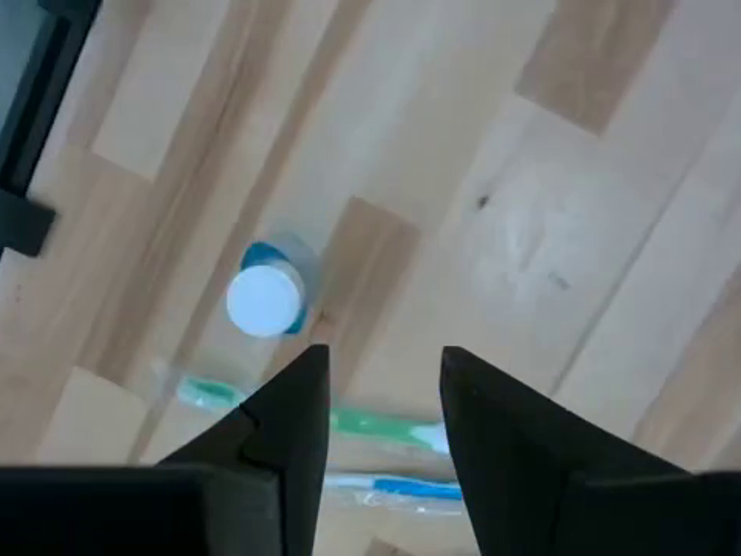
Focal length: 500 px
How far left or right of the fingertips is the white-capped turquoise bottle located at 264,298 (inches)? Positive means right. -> -1.3
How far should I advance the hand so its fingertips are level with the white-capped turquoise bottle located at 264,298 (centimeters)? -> 4.4
